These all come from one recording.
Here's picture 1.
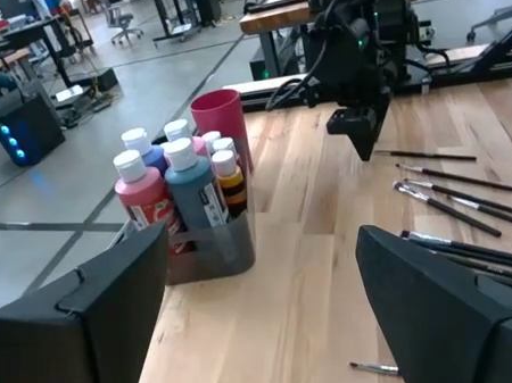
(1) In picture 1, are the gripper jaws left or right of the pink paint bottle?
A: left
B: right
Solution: B
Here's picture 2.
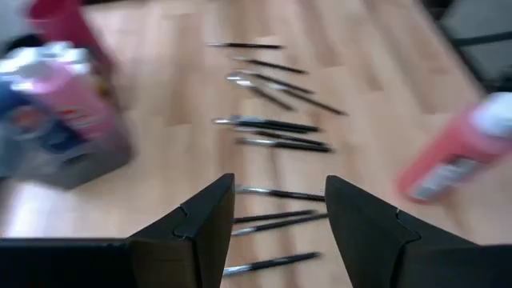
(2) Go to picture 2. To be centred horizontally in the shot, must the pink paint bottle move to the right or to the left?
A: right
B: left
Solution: B
